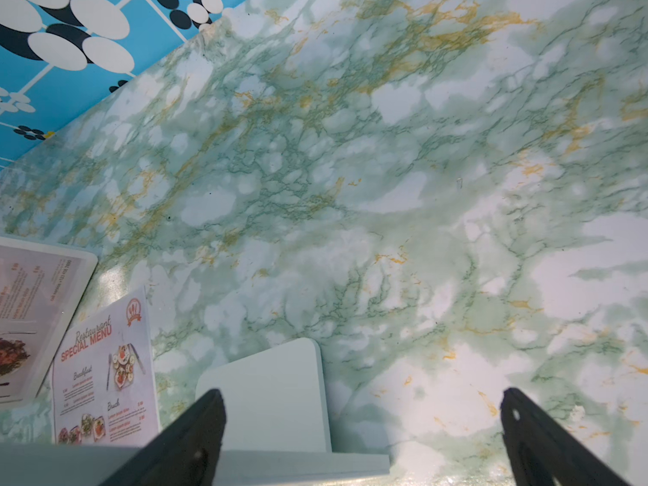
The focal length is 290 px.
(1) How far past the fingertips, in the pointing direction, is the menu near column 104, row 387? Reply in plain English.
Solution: Moving straight along its axis, the tool tip reaches the level of the menu near column 104, row 387 after 173 millimetres.
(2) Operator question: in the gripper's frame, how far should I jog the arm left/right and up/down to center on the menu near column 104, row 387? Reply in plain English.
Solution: Aligning the claw with the menu near column 104, row 387 in the gripper frame takes 308 millimetres left and 215 millimetres down.
